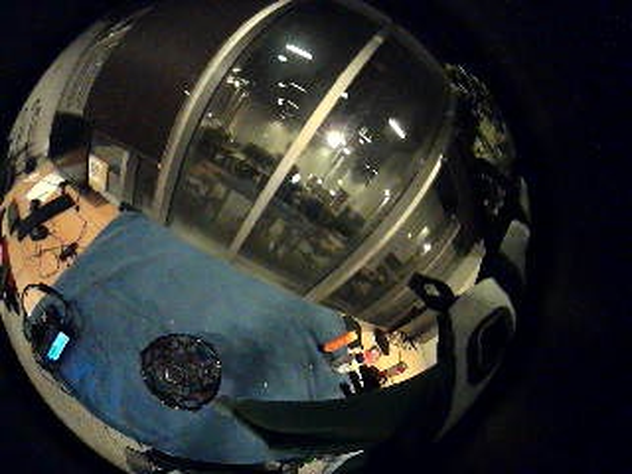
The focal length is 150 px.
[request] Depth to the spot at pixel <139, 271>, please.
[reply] Depth: 15.5 in.
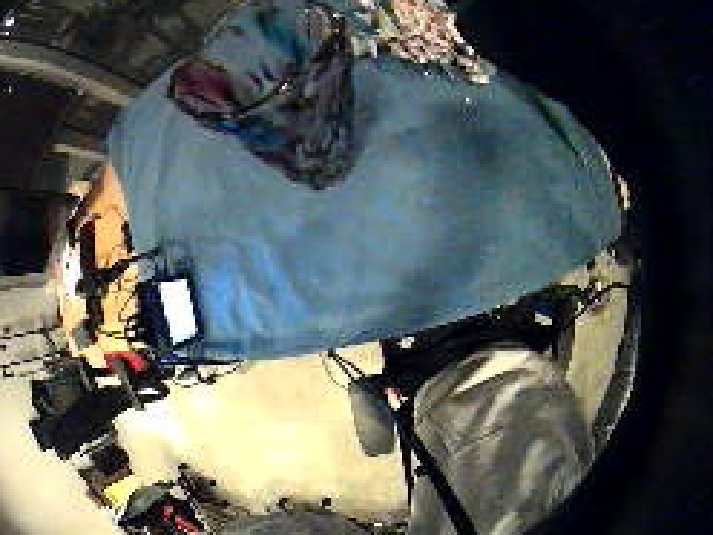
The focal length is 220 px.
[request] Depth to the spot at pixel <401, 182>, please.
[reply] Depth: 12.0 in.
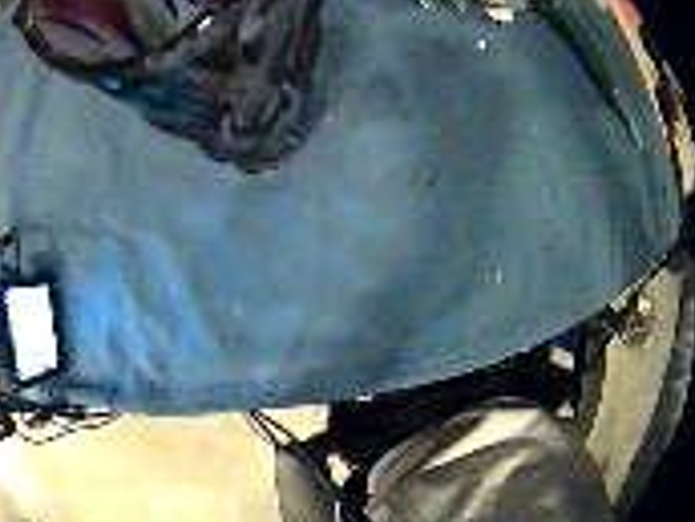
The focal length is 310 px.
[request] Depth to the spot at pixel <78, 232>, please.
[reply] Depth: 10.7 in.
